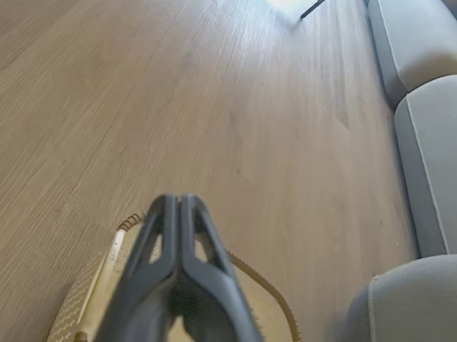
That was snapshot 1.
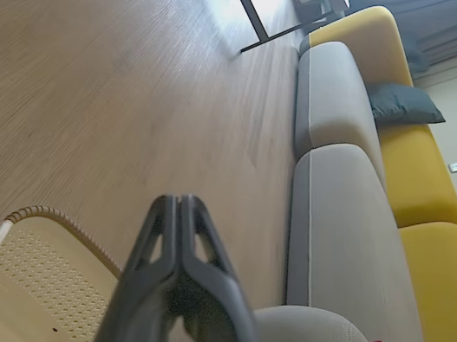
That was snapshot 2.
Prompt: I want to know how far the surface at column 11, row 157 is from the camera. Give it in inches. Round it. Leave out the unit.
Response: 24

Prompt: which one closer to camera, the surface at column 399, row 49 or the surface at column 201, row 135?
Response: surface at column 201, row 135

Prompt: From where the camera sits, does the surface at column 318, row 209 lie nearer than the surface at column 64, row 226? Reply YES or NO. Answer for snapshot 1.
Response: NO

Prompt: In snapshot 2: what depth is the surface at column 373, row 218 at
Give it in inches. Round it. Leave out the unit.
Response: 60

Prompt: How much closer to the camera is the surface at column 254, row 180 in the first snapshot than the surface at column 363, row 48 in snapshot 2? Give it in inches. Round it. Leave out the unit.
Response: 76

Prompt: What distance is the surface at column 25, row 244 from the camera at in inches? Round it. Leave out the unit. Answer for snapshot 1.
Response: 21

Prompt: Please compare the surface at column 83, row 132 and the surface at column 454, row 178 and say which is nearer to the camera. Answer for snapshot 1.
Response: surface at column 83, row 132

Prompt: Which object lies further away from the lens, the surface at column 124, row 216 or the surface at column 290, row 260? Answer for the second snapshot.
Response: surface at column 290, row 260

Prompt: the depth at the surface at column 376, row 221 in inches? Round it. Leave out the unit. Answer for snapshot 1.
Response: 50

